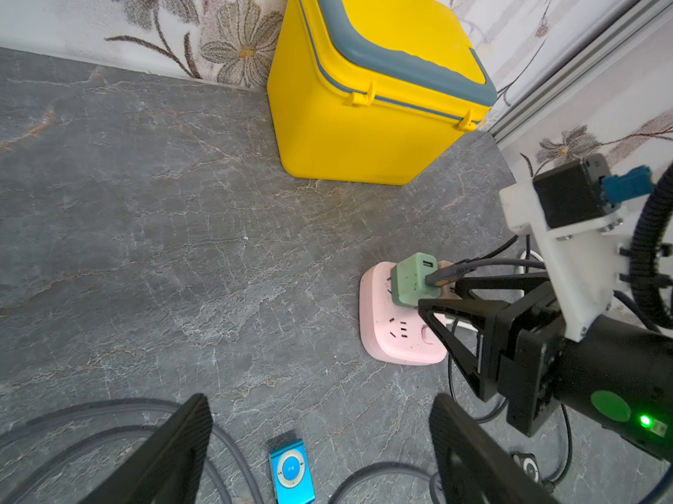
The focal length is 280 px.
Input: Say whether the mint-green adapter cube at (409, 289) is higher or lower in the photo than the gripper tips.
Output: higher
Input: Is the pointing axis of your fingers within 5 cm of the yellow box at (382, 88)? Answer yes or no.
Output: no
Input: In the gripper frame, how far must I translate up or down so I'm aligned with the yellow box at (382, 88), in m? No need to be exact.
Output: up: 0.09 m
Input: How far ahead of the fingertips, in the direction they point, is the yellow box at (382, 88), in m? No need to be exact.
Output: 0.21 m
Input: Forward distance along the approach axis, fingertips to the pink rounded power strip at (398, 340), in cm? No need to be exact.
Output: 15 cm
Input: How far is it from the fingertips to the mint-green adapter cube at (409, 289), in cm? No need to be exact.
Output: 20 cm
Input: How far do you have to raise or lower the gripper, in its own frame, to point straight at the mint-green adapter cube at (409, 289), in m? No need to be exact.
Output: down: 0.07 m
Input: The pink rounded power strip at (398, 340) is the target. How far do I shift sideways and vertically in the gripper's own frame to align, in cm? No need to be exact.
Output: right: 8 cm; down: 12 cm
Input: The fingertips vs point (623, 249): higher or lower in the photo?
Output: lower
